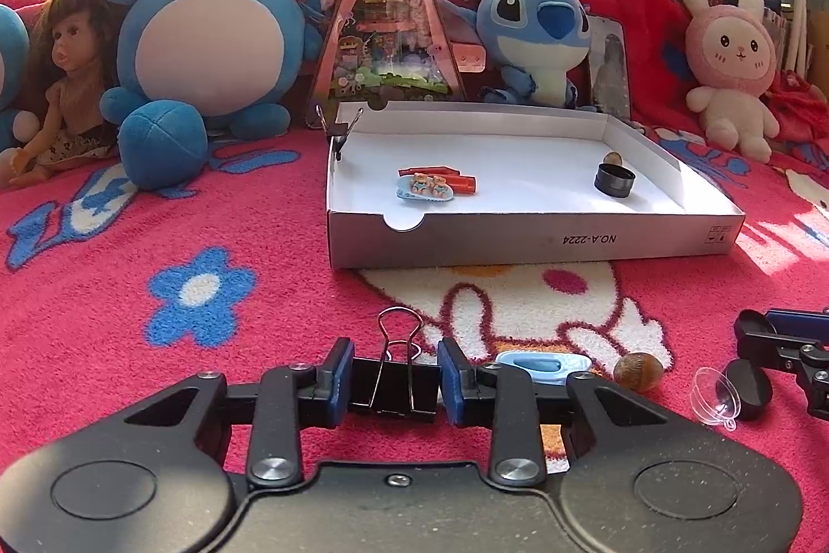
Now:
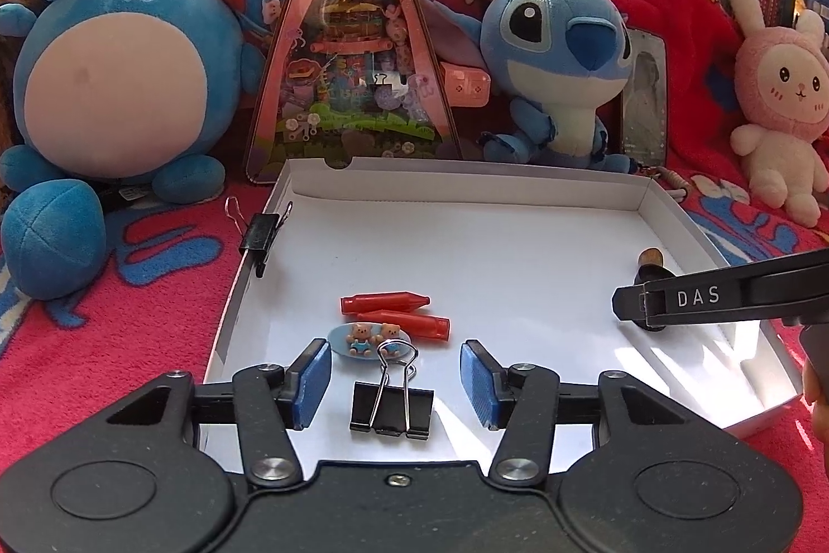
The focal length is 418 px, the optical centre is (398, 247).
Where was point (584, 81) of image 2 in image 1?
[554, 47]
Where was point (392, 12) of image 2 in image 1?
[415, 2]
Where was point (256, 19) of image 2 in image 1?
[315, 7]
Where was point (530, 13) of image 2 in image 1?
[511, 1]
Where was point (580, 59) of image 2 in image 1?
[549, 31]
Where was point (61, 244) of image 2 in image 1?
[180, 138]
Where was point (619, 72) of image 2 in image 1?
[580, 41]
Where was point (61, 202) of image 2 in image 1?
[180, 110]
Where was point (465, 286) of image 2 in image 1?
[480, 168]
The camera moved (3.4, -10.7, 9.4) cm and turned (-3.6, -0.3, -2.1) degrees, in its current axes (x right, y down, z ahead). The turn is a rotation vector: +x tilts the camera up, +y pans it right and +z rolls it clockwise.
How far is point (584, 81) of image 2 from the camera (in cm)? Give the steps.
Same point in image 1: (554, 47)
Lens distortion: too large to triangulate
Depth by eye ≈ 29.1 cm
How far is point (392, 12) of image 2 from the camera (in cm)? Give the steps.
Same point in image 1: (415, 2)
Lens distortion: too large to triangulate
Depth by eye ≈ 27.0 cm
